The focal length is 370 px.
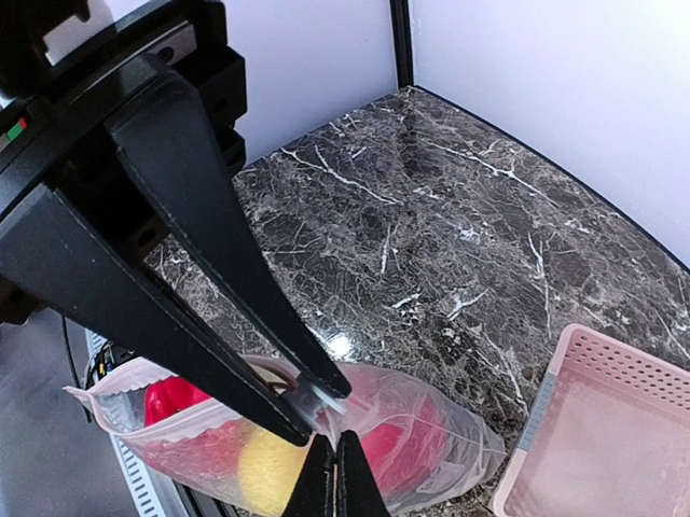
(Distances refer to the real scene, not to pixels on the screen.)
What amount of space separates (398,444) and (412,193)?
46.8 cm

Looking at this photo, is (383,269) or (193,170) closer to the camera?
(193,170)

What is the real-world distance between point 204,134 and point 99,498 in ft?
1.76

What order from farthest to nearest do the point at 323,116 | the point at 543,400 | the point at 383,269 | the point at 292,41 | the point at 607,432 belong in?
1. the point at 323,116
2. the point at 292,41
3. the point at 383,269
4. the point at 607,432
5. the point at 543,400

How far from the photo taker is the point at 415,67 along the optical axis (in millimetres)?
779

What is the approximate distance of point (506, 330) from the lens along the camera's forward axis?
0.42 metres

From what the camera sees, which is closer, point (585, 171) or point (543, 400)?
point (543, 400)

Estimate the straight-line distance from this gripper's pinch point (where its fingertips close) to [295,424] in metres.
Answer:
0.02

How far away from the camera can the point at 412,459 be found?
0.17 m

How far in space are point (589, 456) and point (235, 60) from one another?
470mm

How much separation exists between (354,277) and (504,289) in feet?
0.67

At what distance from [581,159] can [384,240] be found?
0.39m

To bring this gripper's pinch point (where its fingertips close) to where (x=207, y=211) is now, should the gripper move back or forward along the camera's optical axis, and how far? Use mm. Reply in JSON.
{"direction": "back", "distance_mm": 27}

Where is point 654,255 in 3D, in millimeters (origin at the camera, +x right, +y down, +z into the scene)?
(502, -6, 429)

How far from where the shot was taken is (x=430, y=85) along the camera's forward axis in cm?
77.3

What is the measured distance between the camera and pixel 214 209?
0.07 meters

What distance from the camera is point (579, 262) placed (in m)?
0.45

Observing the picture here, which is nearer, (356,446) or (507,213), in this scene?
(356,446)

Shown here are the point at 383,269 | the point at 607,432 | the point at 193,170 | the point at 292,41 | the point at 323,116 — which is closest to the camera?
the point at 193,170

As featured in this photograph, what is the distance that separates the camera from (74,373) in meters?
0.47

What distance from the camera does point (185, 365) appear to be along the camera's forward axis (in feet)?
0.22

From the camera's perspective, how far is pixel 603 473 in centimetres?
28.9

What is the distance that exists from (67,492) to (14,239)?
0.56m

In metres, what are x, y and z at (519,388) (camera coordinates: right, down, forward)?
(0.214, 0.150, 0.375)

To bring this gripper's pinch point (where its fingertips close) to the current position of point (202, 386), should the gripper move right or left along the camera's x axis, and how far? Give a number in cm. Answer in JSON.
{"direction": "left", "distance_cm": 2.7}

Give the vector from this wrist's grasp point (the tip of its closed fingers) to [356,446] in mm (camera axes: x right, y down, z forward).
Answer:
(5, -7, -12)

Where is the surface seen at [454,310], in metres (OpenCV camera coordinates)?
(0.151, 0.065, 0.448)
